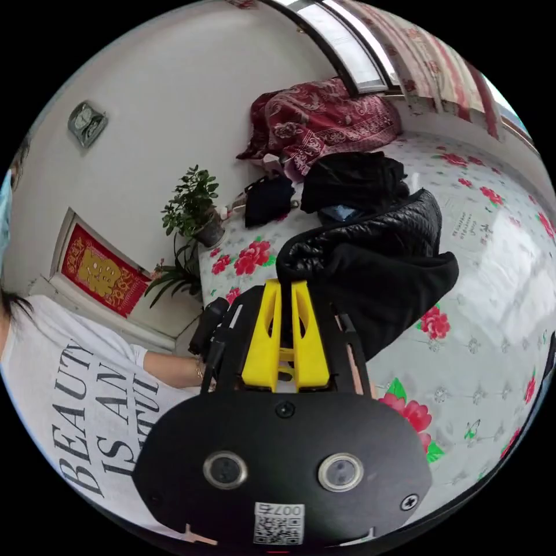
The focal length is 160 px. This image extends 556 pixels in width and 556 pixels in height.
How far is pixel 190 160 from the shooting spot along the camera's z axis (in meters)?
1.010

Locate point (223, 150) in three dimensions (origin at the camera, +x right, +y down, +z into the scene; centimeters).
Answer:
(-48.4, -115.8, 108.1)

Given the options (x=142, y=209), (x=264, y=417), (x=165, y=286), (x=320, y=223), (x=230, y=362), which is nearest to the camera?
(x=264, y=417)

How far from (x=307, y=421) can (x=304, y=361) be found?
0.027m

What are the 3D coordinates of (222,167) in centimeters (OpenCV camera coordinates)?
(-50.7, -103.9, 117.9)

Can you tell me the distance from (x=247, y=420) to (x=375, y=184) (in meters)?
0.734

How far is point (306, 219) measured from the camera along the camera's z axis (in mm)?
822

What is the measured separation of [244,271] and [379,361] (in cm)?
70.7

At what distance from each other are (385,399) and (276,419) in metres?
0.434

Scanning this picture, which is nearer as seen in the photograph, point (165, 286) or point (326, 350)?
point (326, 350)

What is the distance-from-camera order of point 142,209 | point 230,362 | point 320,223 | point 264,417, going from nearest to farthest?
point 264,417
point 230,362
point 320,223
point 142,209

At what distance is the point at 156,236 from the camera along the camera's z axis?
1219mm

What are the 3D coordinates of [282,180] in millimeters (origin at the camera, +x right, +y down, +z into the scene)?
(23, -698, 971)

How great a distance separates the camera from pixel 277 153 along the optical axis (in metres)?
1.030

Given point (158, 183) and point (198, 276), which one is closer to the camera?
point (158, 183)

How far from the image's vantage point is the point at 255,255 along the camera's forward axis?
85.4 cm

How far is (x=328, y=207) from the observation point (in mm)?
615

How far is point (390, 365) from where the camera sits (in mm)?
324

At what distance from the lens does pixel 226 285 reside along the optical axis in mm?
833

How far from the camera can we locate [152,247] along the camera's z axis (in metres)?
1.252

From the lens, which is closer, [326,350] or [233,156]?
[326,350]

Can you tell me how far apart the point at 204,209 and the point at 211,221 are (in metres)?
0.097

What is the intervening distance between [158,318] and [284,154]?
2.435 metres
